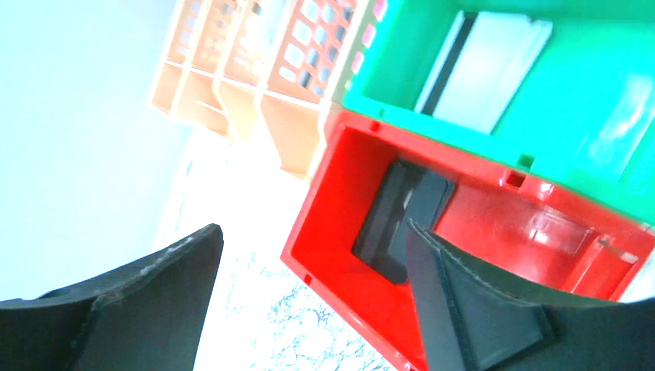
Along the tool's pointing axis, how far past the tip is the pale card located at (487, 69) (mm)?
138 millimetres.
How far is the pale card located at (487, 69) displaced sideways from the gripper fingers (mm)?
122 millimetres to the right.
